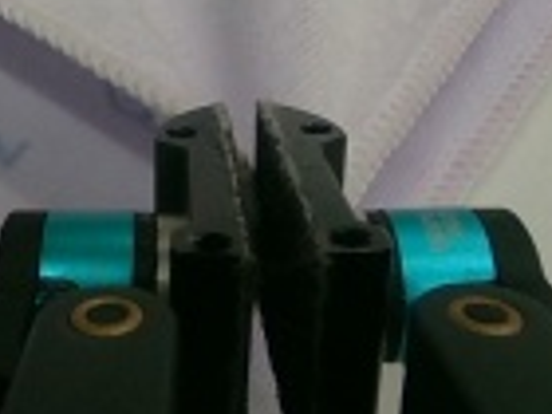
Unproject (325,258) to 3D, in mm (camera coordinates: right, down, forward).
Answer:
(4, 4, 77)

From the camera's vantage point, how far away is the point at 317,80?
136mm

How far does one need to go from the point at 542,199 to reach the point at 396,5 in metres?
0.041

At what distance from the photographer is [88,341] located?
67mm

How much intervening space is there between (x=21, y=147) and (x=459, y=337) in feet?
0.268

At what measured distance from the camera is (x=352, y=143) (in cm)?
12.8

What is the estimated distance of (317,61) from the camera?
13.9 centimetres

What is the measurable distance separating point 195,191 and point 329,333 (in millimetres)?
20

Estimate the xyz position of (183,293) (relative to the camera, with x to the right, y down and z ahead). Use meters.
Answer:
(-0.009, 0.008, 0.078)

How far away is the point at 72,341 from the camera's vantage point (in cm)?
6.7

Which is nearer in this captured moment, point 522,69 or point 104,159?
point 104,159

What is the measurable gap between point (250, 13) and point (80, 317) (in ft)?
0.285

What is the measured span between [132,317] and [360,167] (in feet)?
0.196

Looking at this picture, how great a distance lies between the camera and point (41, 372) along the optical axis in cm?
6.2

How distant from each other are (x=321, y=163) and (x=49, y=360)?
0.038 metres

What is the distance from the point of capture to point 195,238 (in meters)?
0.079

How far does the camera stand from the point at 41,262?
0.080 metres

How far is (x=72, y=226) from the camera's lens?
0.274 feet

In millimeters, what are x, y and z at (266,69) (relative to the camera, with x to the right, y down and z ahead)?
(-2, -22, 137)
